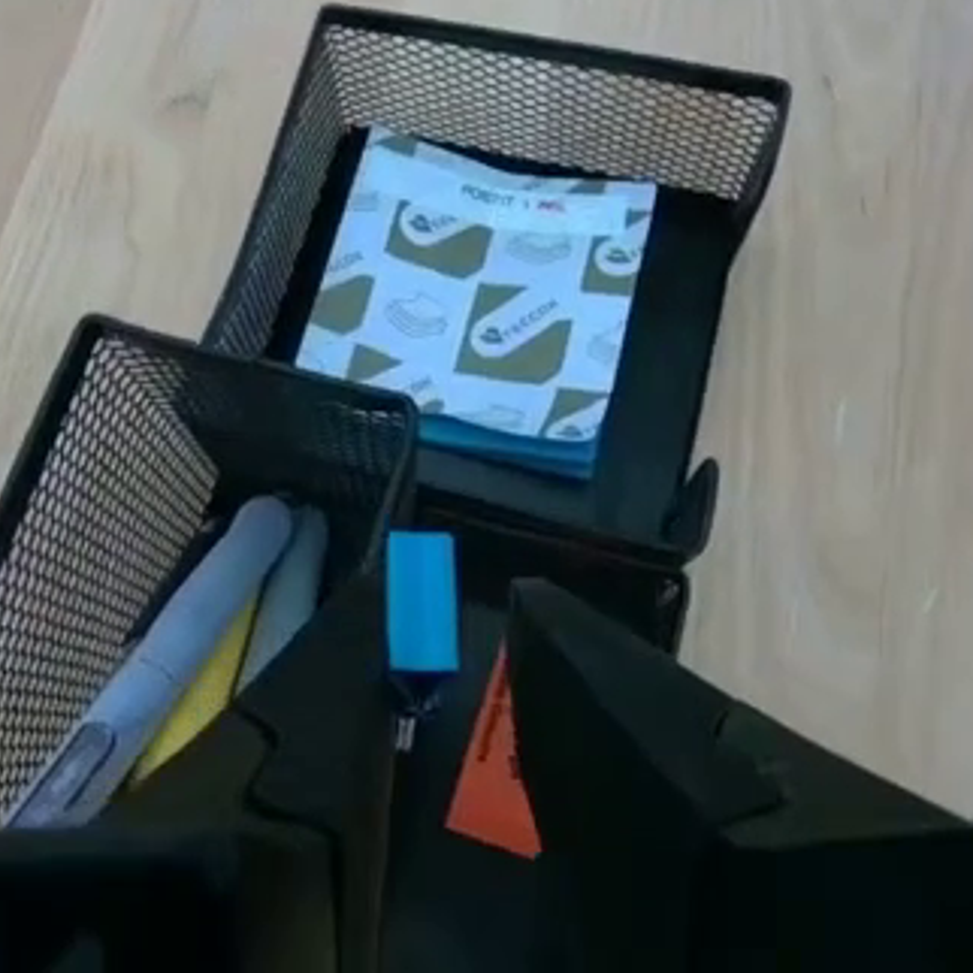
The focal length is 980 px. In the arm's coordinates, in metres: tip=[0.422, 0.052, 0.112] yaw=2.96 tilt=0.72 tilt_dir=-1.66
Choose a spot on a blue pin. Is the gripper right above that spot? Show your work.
Blue pin: pixel (424, 611)
Spot straight below the gripper: (439, 609)
Offset right in the image ~ -0.001 m
Offset up in the image ~ -0.003 m
Image right, in the arm's axes = (cos(yaw), sin(yaw)) = (cos(2.96), sin(2.96)) = (-0.984, 0.181)
Image up, in the arm's axes = (-sin(yaw), cos(yaw)) = (-0.181, -0.984)
Move = offset right * image right + offset up * image up = -0.001 * (-0.984, 0.181) + (-0.003) * (-0.181, -0.984) = (0.002, 0.003) m
Goal = tip + move = (0.422, 0.052) + (0.002, 0.003) = (0.424, 0.055) m
Length of the move = sqrt(0.002**2 + 0.003**2) = 0.004 m
Lined up (within 0.02 m)? 0.004 < 0.02, so yes
